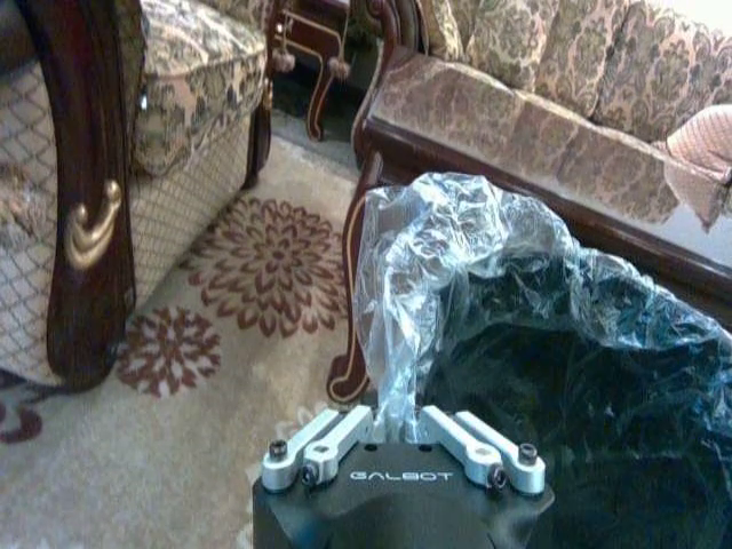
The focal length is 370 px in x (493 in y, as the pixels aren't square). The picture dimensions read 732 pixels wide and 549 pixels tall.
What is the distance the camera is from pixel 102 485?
0.618 metres

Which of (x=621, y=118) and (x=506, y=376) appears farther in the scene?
(x=621, y=118)

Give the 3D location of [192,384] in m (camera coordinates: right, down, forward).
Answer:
(-0.384, 0.177, 0.790)

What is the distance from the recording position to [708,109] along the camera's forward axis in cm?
199.4

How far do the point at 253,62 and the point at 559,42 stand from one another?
1.817m

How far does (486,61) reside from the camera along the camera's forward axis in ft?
6.333

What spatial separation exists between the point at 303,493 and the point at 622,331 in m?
0.195

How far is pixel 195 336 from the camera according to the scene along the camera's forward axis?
0.870 meters

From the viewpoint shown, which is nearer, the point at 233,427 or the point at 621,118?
the point at 233,427

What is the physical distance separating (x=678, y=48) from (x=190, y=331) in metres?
2.594

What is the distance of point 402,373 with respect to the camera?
0.159 m

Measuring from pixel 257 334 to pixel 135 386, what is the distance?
27.5cm

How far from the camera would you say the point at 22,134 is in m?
0.496

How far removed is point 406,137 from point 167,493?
2.021ft

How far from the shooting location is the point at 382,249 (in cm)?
19.5

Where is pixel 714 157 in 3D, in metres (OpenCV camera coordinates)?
(1.699, -0.436, 1.823)

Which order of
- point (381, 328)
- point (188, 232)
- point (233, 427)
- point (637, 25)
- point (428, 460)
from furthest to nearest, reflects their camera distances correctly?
1. point (637, 25)
2. point (188, 232)
3. point (233, 427)
4. point (381, 328)
5. point (428, 460)

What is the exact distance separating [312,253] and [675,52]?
2.180 metres

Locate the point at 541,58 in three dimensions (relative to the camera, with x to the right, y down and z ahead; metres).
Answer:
(0.927, -0.884, 2.006)

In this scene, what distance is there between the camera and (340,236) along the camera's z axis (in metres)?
1.364

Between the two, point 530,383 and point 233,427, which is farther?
point 233,427

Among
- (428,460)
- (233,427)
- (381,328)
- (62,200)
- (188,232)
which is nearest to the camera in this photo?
(428,460)

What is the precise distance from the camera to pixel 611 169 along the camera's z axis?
90.5 centimetres
